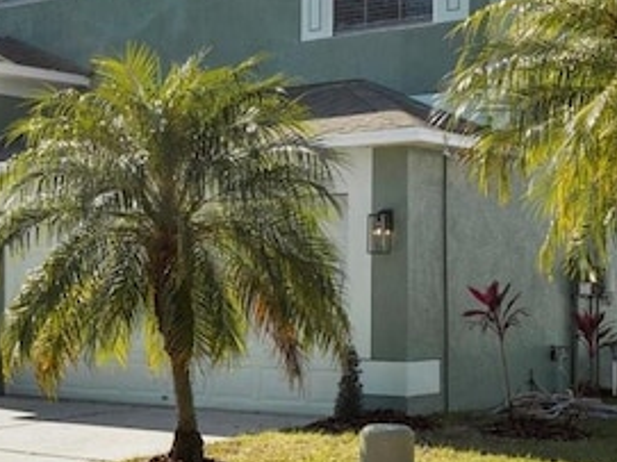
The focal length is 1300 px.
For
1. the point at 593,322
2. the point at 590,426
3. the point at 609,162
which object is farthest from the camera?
the point at 593,322

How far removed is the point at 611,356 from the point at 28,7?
10.9m

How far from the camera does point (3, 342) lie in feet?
34.5

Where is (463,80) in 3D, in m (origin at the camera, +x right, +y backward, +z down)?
(1.24, -10.65, -1.21)

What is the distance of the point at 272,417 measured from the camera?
16.1m

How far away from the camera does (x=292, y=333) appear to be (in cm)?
1053

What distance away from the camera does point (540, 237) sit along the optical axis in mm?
18238

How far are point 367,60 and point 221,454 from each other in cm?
716

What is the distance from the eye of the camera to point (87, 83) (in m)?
20.2

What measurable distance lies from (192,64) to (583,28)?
3299 millimetres

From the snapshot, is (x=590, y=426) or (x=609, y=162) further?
(x=590, y=426)

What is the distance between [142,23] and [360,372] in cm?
756

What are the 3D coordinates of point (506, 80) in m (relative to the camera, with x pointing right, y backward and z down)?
(1.55, -10.42, -1.18)

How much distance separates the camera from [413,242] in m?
15.5

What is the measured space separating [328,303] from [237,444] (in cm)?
346

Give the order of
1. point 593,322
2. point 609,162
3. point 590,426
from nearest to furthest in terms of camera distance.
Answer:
point 609,162 < point 590,426 < point 593,322

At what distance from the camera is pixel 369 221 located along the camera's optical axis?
51.1ft

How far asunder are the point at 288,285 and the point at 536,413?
560 centimetres

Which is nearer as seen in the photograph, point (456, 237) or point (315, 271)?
point (315, 271)

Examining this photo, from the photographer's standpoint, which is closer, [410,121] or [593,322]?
[410,121]

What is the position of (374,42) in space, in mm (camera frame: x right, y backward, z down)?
(896, -18042, -2586)

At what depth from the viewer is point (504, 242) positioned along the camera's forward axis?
1737cm

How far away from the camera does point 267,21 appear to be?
19101mm
